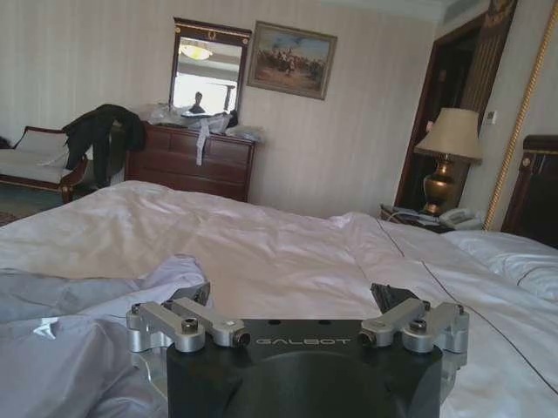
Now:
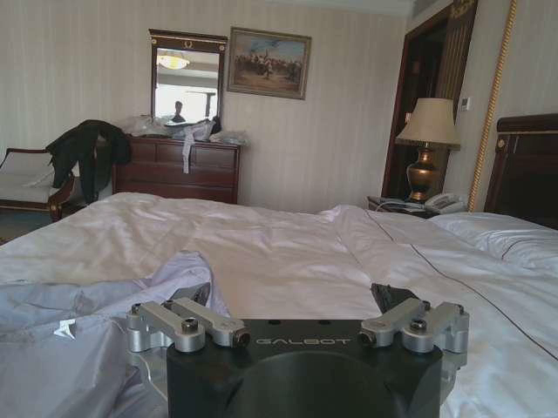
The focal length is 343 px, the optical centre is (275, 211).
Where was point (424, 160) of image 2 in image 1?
[442, 172]
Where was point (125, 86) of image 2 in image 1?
[145, 73]
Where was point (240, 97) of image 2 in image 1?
[259, 92]
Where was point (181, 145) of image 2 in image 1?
[196, 137]
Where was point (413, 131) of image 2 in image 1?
[434, 141]
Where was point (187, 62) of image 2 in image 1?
[209, 53]
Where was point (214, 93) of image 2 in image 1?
[234, 86]
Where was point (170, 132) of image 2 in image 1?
[186, 123]
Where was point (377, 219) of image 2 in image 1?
[388, 230]
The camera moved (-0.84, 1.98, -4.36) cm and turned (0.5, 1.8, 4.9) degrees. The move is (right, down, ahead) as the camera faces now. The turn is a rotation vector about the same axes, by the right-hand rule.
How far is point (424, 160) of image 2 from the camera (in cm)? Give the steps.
Match in image 1: (442, 172)
Lens distortion: small
Corrected for the turn = (442, 172) rotated by (-0.5, -1.8, -4.9) degrees = (425, 162)
Disparity in y = 162 - 160 = 2 px, too small to triangulate
Estimated depth ~ 241.6 cm
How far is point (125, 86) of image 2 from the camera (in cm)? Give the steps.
Match in image 1: (145, 73)
Lens distortion: small
Corrected for the turn = (145, 73) rotated by (-0.5, -1.8, -4.9) degrees = (122, 87)
Disparity in x = 122 - 125 = -3 px, too small to triangulate
Estimated depth ~ 343.6 cm
